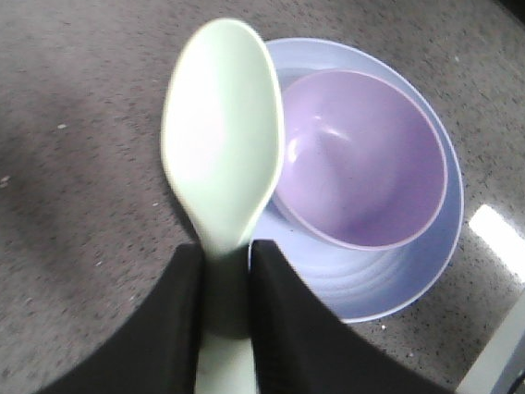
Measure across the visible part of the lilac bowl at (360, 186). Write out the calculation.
True size ≈ 12.9 cm
Opposite edges: (355, 248), (370, 75)
Apparent size = √((370 - 355)² + (248 - 75)²) = 174 px
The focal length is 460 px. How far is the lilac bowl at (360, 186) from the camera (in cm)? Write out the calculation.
Depth = focal length · true size / apparent size = 460 · 12.9 / 174 = 34.1 cm
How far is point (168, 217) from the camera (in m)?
0.334
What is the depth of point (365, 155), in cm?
36.7
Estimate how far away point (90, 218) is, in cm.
32.7
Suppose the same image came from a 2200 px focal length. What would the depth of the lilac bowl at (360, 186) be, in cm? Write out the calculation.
Depth = focal length · true size / apparent size = 2200 · 12.9 / 174 = 163.1 cm
